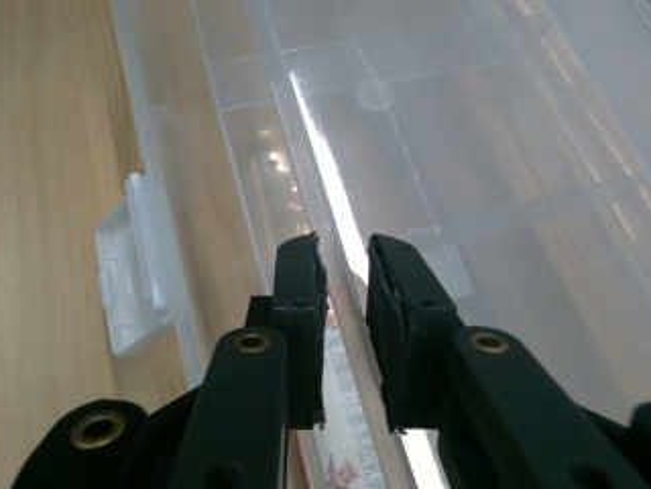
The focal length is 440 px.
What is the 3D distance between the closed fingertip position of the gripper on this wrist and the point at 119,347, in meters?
0.136

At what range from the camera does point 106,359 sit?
0.245 m

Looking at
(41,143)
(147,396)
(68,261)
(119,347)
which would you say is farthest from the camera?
(41,143)

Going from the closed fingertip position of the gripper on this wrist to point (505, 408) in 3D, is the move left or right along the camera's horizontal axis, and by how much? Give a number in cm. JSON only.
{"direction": "right", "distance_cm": 1.9}

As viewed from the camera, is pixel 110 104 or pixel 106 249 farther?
pixel 110 104

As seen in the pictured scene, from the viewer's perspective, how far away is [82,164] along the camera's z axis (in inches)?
11.40

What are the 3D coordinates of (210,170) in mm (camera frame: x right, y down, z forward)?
(-78, -50, 295)

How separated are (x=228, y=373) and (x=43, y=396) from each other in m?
0.228

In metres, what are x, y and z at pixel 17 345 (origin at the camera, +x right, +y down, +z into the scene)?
(-0.174, 0.057, 0.240)

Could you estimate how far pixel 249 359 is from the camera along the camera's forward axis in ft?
0.219

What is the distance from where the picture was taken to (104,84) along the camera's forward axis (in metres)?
0.317

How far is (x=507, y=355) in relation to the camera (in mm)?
68

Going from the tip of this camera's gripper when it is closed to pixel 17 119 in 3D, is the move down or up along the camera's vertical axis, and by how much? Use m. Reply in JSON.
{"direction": "up", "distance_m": 0.094}

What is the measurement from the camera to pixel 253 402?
58mm

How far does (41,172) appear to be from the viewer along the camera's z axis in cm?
28.3

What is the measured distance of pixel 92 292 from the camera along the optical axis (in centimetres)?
25.8

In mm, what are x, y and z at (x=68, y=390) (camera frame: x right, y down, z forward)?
(-142, 80, 236)

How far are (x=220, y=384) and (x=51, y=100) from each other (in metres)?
0.328

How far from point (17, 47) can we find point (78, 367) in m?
0.248

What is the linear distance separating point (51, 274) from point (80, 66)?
0.540 ft

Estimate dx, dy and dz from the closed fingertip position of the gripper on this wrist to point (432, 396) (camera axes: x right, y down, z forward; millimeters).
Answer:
(15, 20, -35)

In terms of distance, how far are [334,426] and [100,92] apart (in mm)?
279

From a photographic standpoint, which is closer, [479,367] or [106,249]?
[479,367]

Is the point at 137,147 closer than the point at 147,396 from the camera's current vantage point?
No

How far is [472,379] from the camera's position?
0.063 meters

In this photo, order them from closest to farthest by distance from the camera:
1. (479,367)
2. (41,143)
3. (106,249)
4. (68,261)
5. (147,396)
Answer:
1. (479,367)
2. (106,249)
3. (147,396)
4. (68,261)
5. (41,143)

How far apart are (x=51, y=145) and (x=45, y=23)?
0.116 meters
